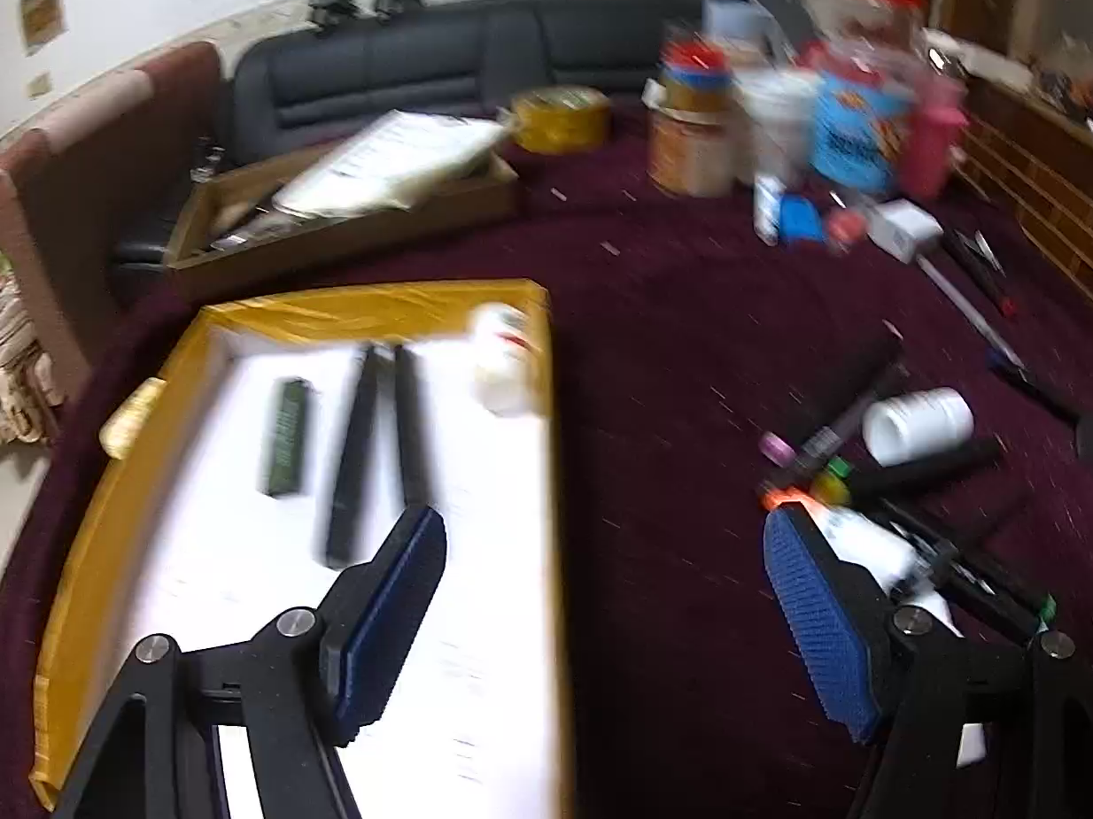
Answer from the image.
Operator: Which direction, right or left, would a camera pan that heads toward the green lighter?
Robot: left
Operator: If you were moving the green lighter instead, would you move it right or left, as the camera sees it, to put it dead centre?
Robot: right
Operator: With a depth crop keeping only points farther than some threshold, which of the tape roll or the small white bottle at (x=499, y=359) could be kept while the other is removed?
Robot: the tape roll
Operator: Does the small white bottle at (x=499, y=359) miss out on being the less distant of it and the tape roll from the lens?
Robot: no
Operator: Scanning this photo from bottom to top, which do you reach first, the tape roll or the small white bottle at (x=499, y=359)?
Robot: the small white bottle
